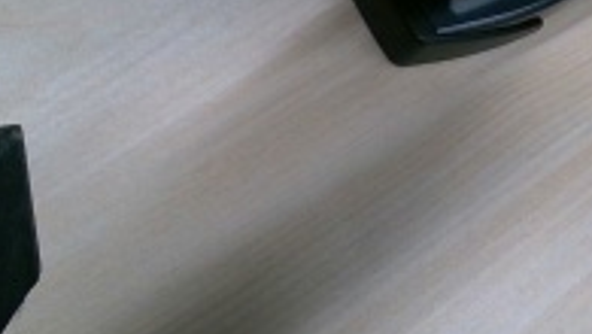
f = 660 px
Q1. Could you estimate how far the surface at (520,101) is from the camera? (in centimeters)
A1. Looks like 18.9 centimeters.

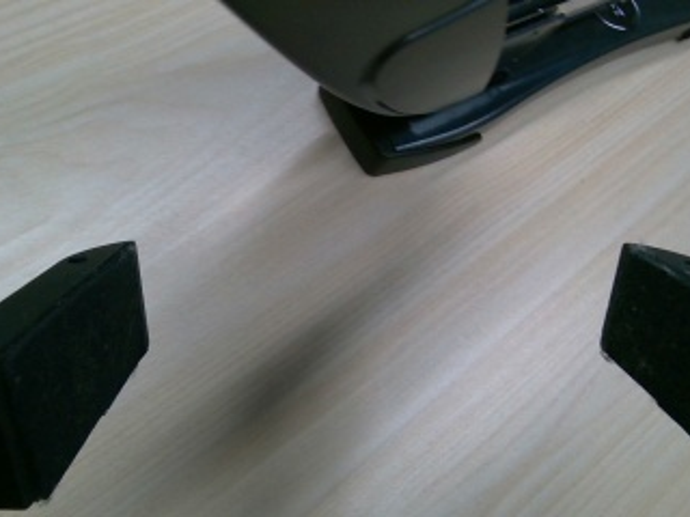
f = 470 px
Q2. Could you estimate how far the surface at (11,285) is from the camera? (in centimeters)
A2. Looks like 14.5 centimeters.

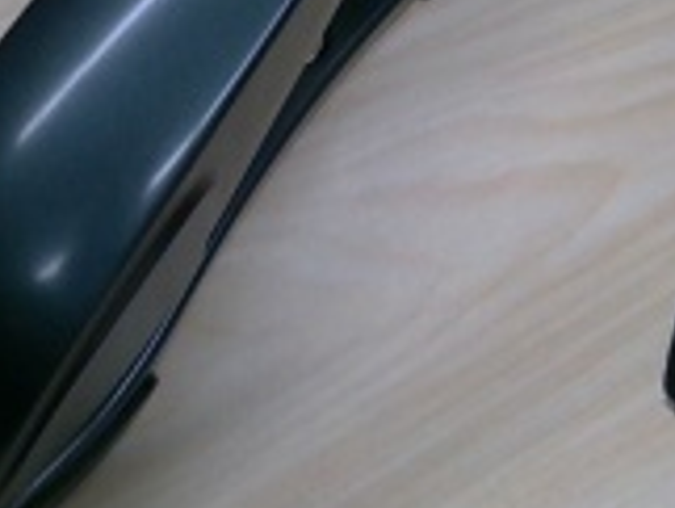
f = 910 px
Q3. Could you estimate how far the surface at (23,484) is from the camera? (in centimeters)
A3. Looks like 15.0 centimeters.

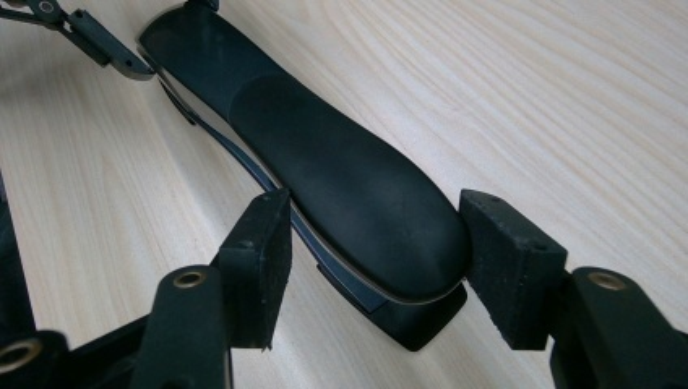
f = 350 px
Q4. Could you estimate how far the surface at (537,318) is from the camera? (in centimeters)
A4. Looks like 7.2 centimeters.

